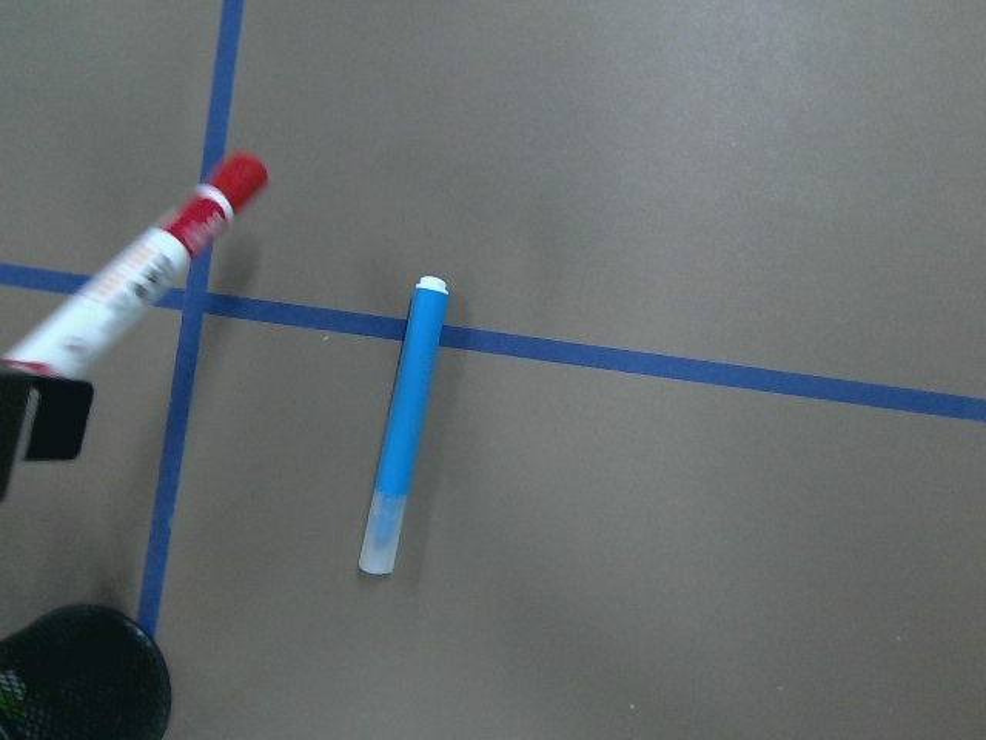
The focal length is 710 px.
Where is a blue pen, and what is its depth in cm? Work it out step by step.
Pixel: (429, 301)
Edge pixels: (374, 574), (434, 278)
Apparent span = sqrt((434 - 374)**2 + (574 - 278)**2) = 302 px
True span ~ 13.6 cm
Distance = focal length * true span / apparent span = 710 * 13.6 / 302 = 32.0 cm
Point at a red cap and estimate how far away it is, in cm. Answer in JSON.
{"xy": [238, 178], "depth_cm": 26.9}
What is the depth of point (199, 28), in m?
0.33
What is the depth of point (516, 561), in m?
0.33
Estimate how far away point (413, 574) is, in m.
0.33
